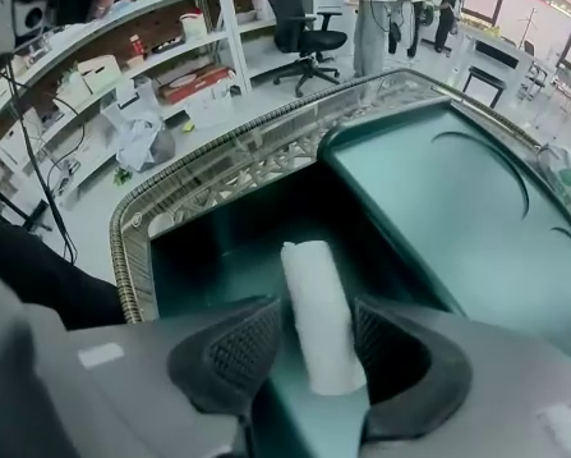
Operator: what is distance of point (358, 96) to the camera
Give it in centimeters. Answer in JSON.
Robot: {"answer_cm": 25.8}
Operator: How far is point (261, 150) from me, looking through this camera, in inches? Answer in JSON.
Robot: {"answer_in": 9.3}
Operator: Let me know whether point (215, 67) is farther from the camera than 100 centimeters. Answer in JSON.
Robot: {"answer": true}
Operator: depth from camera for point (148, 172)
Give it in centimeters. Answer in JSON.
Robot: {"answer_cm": 120.8}
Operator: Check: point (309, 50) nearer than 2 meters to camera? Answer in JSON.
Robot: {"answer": true}
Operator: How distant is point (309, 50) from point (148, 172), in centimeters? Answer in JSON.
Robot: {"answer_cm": 150.3}
